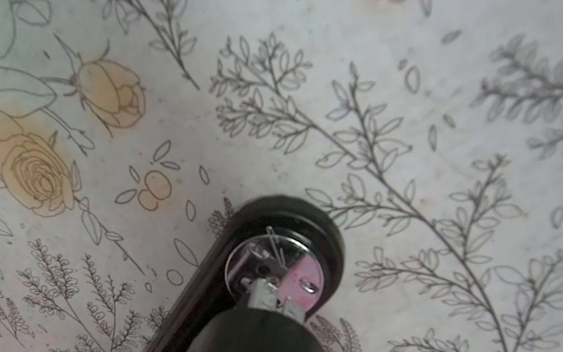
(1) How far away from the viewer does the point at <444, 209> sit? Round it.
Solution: 11 cm.
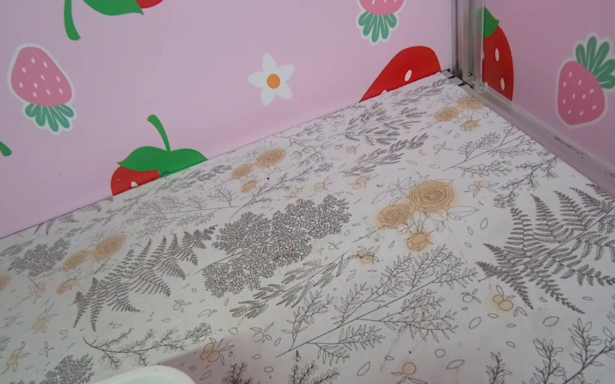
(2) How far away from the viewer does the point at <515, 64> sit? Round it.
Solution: 46 cm.
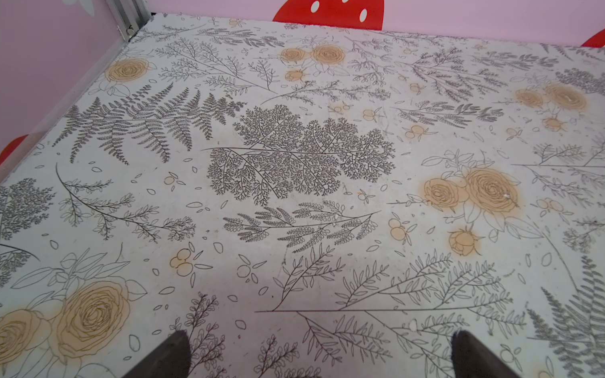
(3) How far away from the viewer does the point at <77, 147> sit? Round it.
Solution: 24 cm.
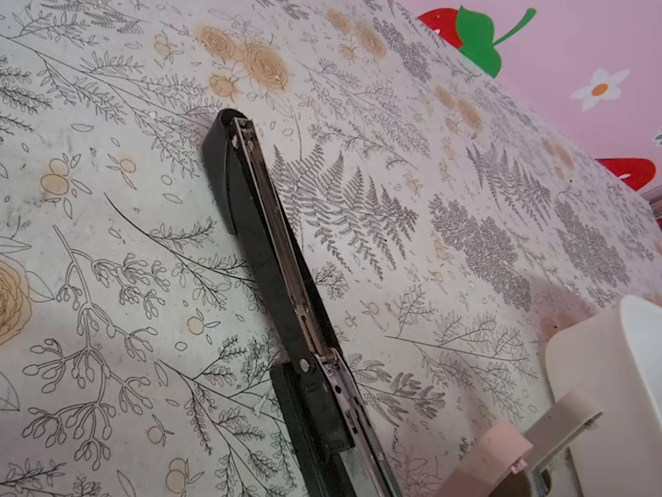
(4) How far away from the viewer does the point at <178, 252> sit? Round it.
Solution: 23 cm.
